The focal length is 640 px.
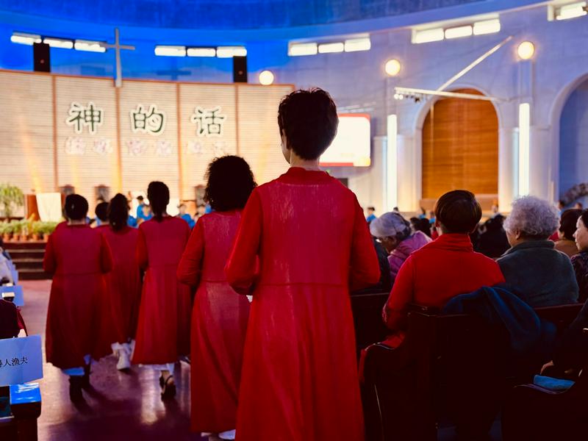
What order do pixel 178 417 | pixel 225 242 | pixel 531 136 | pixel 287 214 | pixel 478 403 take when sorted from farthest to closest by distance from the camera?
pixel 531 136 > pixel 178 417 > pixel 225 242 > pixel 478 403 > pixel 287 214

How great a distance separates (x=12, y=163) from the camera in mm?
15352

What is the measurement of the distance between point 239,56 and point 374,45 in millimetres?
3752

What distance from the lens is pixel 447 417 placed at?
9.01ft

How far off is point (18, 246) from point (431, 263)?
35.8 ft

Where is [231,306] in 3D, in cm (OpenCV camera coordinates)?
(-32, 44, 324)

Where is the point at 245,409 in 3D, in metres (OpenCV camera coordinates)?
(-0.16, 0.62, 2.10)

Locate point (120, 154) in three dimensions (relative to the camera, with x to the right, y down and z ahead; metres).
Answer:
(-4.42, -1.68, 16.44)

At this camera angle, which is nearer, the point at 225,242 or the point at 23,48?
the point at 225,242

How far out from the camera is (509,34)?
15672 millimetres

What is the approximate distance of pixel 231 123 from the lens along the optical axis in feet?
57.0

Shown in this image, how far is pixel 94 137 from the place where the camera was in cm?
1611

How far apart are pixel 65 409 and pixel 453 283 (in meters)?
2.73

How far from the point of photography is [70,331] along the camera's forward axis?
14.4 feet

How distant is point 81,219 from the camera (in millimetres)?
4438

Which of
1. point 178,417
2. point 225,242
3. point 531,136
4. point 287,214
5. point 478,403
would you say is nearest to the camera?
point 287,214

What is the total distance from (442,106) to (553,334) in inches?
613

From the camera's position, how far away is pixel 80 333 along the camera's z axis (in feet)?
14.6

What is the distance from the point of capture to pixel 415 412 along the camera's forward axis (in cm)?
269

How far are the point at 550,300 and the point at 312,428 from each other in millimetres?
1398

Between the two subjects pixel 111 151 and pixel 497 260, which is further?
pixel 111 151

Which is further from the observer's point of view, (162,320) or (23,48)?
(23,48)

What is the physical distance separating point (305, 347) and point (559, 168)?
1532 centimetres
